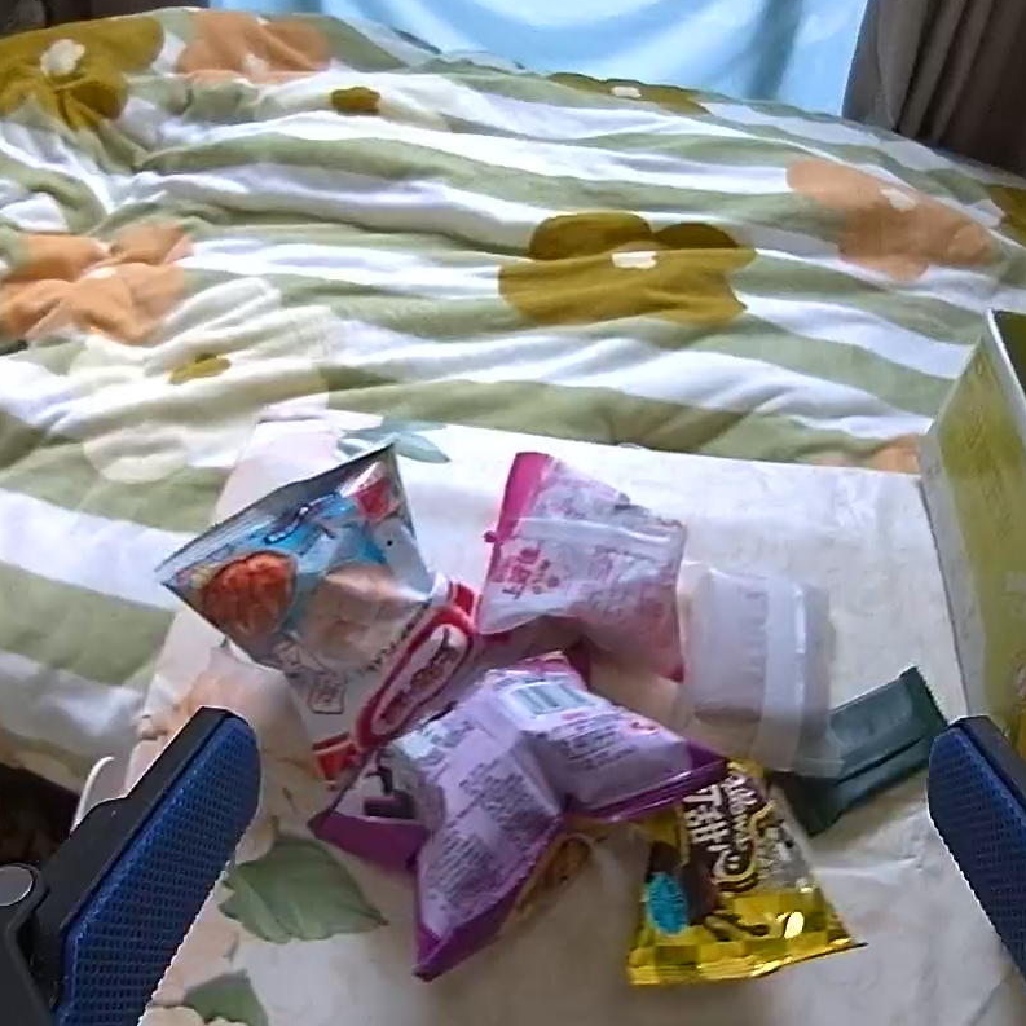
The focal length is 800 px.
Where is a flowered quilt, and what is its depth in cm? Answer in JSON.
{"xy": [405, 220], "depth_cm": 85.5}
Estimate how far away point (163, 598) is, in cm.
56.4
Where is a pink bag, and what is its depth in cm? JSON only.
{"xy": [586, 569], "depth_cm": 34.0}
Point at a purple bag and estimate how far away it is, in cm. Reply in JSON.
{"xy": [522, 789], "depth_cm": 24.2}
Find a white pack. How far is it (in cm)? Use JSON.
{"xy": [754, 660], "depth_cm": 33.8}
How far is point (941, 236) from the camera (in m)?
0.948
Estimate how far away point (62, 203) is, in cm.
78.9
